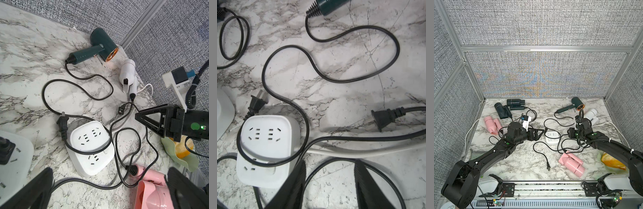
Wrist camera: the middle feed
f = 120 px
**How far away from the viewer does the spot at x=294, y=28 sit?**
Around 25.8 cm

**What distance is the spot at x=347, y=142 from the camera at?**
Around 17.7 cm

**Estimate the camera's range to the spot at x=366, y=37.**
Around 19.7 cm

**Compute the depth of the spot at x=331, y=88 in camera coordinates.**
Around 20.2 cm

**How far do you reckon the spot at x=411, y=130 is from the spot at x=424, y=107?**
Around 3.2 cm

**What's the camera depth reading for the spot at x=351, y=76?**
Around 19.4 cm

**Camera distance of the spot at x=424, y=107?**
Around 14.1 cm

